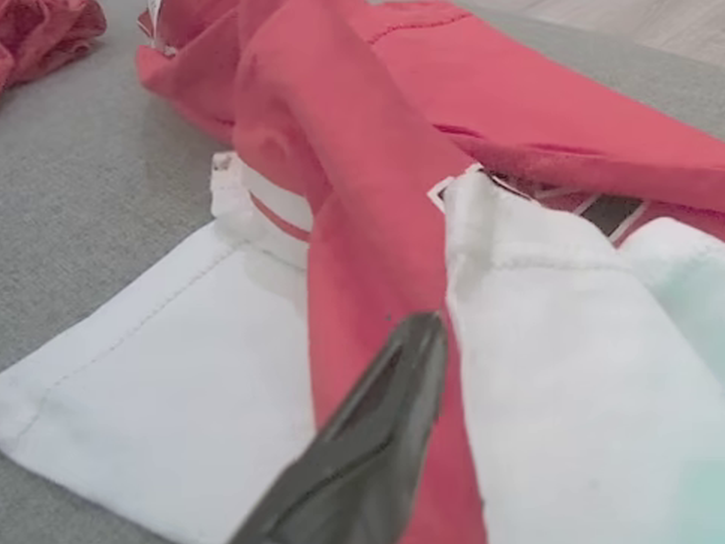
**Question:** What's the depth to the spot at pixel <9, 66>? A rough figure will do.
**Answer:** 380 mm

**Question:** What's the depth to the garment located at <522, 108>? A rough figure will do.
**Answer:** 239 mm

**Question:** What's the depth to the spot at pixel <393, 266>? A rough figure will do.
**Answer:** 151 mm

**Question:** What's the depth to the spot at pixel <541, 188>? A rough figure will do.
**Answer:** 211 mm

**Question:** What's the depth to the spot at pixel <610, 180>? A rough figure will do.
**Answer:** 195 mm

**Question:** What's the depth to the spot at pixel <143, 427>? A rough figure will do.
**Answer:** 194 mm

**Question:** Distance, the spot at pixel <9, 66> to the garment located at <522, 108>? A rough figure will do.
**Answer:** 249 mm

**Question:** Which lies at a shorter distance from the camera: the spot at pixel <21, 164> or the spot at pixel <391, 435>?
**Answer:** the spot at pixel <391, 435>

